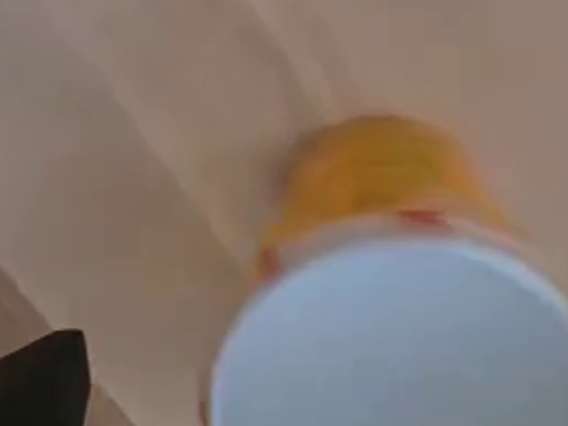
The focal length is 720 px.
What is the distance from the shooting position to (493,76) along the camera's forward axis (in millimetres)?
136

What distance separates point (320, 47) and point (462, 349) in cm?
7.3

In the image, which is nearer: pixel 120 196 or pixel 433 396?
pixel 433 396

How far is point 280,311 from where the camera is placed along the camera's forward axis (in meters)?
0.082

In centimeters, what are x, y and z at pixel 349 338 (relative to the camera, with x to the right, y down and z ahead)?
(0.8, 1.5, 8.3)

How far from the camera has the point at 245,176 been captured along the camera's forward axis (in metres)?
0.147

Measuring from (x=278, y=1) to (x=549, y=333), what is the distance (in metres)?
0.081

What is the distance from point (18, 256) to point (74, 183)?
2.2cm

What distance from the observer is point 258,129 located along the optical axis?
5.64 inches

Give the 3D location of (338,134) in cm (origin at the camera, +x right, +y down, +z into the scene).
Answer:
(1.1, -1.5, 13.9)

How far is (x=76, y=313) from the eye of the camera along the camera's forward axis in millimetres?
161

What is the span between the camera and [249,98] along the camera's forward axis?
0.141 m

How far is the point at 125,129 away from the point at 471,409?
90mm

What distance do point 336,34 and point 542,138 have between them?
45 mm

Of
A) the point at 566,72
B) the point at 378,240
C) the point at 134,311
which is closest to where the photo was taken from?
the point at 378,240

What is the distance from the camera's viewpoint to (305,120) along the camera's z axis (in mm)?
142

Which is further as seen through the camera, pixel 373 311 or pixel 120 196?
pixel 120 196

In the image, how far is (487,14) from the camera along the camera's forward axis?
13.2 cm

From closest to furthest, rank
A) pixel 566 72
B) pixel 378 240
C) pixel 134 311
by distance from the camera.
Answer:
pixel 378 240, pixel 566 72, pixel 134 311

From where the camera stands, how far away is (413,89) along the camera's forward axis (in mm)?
138

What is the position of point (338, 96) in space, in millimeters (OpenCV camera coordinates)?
(11, -22, 140)

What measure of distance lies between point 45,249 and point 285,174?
0.181 feet

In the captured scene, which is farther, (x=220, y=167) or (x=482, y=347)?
(x=220, y=167)
